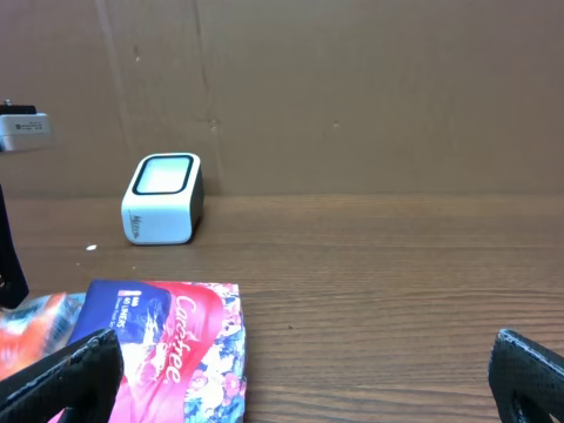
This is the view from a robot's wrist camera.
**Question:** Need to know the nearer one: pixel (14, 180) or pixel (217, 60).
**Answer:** pixel (217, 60)

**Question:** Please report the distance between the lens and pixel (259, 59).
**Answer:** 56.4 centimetres

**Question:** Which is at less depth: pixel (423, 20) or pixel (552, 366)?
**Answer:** pixel (552, 366)

